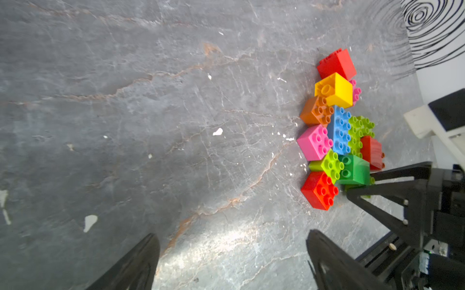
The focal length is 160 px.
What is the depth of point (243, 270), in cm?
15.7
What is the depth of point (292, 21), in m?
0.240
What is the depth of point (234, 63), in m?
0.183
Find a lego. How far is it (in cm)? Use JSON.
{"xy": [318, 189], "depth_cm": 19.3}
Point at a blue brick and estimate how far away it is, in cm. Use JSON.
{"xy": [338, 126], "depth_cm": 22.1}
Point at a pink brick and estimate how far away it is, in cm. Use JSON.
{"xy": [315, 144], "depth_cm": 20.1}
